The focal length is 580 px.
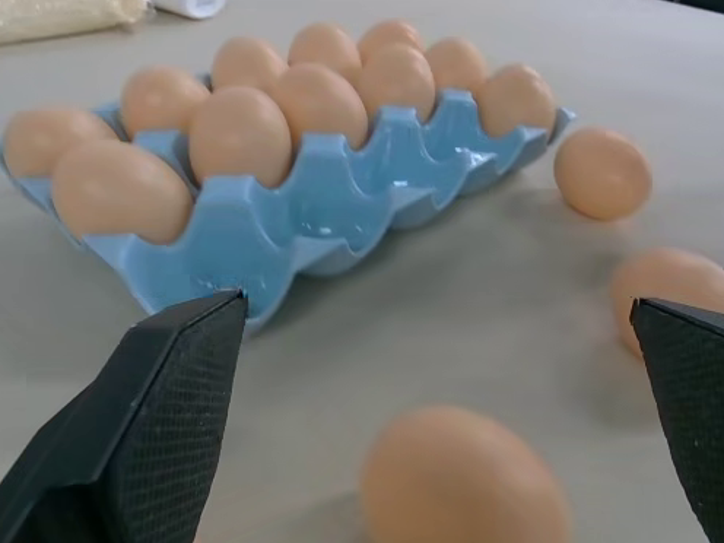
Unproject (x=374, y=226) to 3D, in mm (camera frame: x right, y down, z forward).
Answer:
(4, -16, 200)

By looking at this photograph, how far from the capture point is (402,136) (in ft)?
0.78

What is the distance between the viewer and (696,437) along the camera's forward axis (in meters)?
0.08

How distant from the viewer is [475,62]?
0.28m

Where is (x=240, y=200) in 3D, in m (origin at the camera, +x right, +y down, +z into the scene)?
(-0.040, -0.023, 0.191)

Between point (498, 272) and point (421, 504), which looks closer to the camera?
point (421, 504)

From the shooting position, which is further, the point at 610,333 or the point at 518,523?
the point at 610,333

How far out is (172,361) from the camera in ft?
0.24

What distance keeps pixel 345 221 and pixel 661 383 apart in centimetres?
13.8

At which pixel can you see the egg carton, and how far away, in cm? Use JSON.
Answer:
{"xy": [358, 209], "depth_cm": 21.1}

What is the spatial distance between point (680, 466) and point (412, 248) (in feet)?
0.50

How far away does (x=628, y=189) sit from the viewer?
237 millimetres

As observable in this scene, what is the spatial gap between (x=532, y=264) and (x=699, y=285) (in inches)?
2.37

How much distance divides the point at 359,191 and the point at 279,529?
124 millimetres

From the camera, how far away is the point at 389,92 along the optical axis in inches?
9.80

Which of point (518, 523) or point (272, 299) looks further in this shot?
point (272, 299)

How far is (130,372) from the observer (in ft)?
0.23

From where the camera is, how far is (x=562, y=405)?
16.2 centimetres
